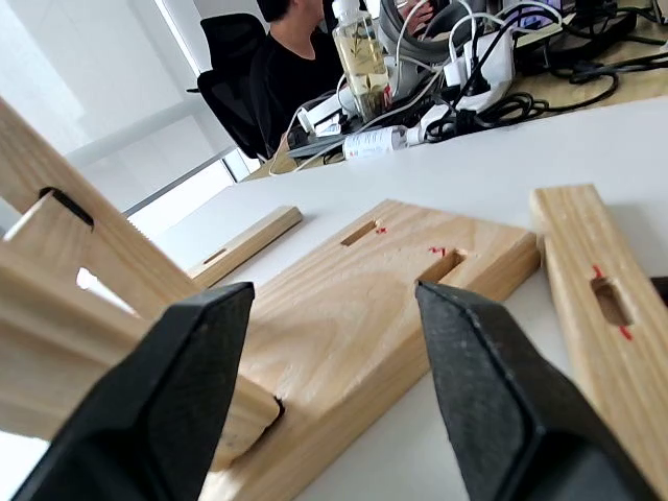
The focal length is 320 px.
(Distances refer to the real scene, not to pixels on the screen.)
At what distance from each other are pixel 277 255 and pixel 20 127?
0.755 ft

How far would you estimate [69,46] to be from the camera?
1.27 metres

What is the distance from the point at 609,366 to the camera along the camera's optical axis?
121mm

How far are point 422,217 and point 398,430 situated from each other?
0.499 ft

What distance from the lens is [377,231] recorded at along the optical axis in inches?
9.93

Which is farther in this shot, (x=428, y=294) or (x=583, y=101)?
(x=583, y=101)

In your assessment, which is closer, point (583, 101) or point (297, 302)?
point (297, 302)

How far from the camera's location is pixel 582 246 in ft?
0.56

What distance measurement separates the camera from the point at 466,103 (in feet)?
1.47

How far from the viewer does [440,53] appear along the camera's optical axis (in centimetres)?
53.2

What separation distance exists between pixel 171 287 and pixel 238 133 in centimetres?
122.9

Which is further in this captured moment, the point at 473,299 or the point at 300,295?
the point at 300,295

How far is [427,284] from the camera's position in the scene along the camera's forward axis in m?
0.10

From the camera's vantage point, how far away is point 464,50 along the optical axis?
1.507 feet

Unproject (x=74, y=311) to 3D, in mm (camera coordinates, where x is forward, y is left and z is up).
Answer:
(81, 66, -11)

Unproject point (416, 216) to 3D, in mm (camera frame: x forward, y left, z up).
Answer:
(248, -65, 41)

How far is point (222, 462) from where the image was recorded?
138 millimetres

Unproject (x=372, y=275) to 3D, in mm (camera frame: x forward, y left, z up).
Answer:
(211, -26, -4)

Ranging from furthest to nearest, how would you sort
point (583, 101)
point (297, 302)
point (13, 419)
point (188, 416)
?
1. point (583, 101)
2. point (297, 302)
3. point (13, 419)
4. point (188, 416)

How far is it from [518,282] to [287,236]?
256 mm

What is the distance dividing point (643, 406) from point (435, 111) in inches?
18.08

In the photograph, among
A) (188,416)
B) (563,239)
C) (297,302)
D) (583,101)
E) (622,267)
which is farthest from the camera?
(583,101)

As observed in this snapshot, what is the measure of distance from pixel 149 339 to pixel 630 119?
0.41m
